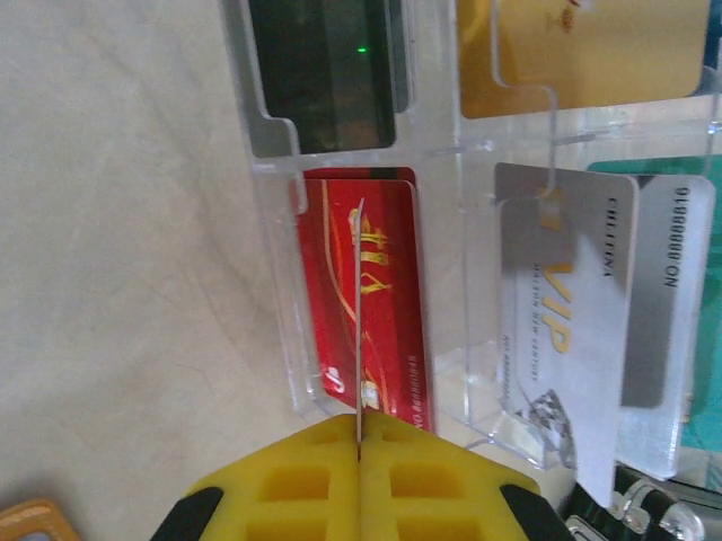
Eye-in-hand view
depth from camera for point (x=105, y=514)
15.2cm.
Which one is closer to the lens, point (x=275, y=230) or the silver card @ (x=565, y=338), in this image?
The silver card @ (x=565, y=338).
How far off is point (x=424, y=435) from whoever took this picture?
7.9cm.
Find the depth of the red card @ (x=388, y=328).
13.8cm.
